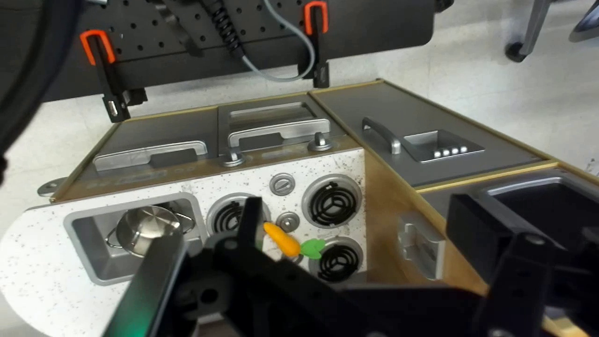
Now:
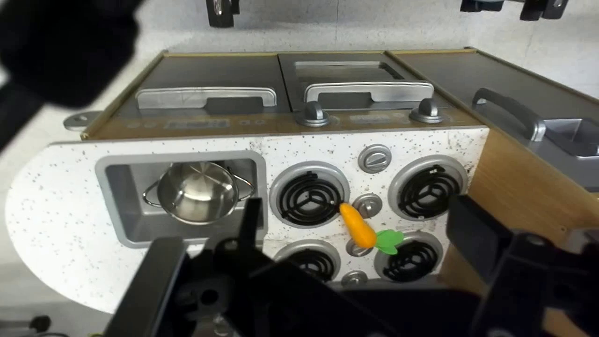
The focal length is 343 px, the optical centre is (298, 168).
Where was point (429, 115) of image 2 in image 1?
[319, 145]
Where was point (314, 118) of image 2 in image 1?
[230, 160]
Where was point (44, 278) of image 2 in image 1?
[32, 323]
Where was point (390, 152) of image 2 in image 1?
[293, 177]
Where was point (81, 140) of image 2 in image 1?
[50, 203]
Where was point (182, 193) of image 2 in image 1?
[139, 233]
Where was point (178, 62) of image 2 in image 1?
[133, 126]
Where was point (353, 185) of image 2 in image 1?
[271, 207]
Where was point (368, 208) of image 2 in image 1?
[287, 223]
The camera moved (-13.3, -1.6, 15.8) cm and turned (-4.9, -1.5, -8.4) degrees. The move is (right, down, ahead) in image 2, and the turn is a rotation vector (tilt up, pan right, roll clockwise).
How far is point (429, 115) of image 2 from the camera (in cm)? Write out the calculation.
In image 1: (319, 145)
Lens distortion: small
Corrected for the turn = (319, 145) rotated by (4.9, 1.5, 8.4) degrees = (334, 119)
Parallax in x = 334 − 429 = -95 px
Pixels from centre = 334 − 298 = 36 px
Depth = (focal length × move right − pixels from centre × move ahead) / parallax = (343 × (-13.3) − 36 × 15.8) / (-95) = (-4561.9 − 568.8) / (-95) = -5130.7 / (-95) = 54.0 cm
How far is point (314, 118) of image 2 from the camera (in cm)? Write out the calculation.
In image 1: (230, 160)
Lens distortion: small
Corrected for the turn = (230, 160) rotated by (4.9, 1.5, 8.4) degrees = (243, 121)
Parallax in x = 243 − 314 = -71 px
Pixels from centre = 243 − 298 = -55 px
Depth = (focal length × move right − pixels from centre × move ahead) / parallax = (343 × (-13.3) − (-55) × 15.8) / (-71) = (-4561.9 − (-869)) / (-71) = -3692.9 / (-71) = 52.0 cm
